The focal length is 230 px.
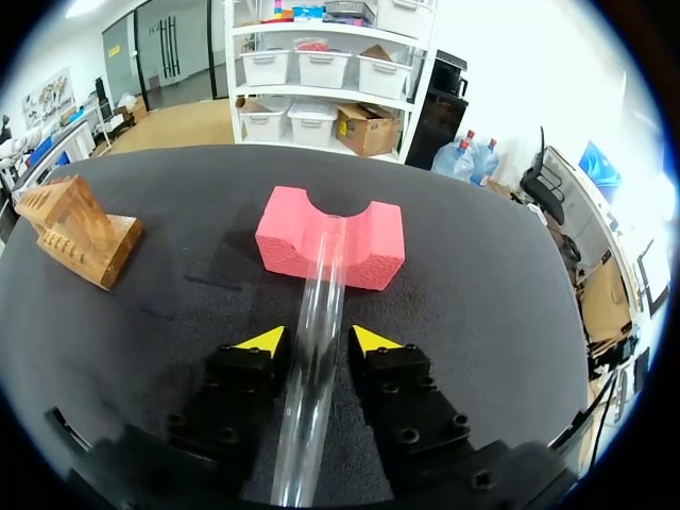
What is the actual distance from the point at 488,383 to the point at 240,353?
0.16 meters

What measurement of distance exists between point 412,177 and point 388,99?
1139 millimetres

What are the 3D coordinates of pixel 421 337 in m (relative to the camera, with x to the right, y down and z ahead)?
(0.061, 0.058, 0.128)

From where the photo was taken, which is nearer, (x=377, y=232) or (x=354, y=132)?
(x=377, y=232)

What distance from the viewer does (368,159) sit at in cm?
24.4

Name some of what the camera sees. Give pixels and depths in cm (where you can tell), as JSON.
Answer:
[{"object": "pink foam block", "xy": [378, 250], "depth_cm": 11.4}, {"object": "clear glass test tube", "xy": [318, 351]}, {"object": "rack", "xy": [74, 228]}]

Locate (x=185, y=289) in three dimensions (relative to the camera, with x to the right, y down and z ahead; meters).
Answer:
(-0.096, 0.029, 0.130)

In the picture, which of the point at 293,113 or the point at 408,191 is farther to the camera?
the point at 293,113

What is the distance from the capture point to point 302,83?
104.0 centimetres

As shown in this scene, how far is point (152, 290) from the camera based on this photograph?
0.407ft

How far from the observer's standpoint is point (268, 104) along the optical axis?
1.32m

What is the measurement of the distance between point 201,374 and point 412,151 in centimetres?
171.0

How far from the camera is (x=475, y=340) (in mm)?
128

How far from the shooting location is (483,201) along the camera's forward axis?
0.23 metres

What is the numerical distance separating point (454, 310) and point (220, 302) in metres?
0.16

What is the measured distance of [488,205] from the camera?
0.748 ft

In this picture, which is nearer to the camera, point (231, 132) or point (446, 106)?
point (446, 106)

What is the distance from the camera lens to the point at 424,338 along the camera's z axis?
12.8 cm
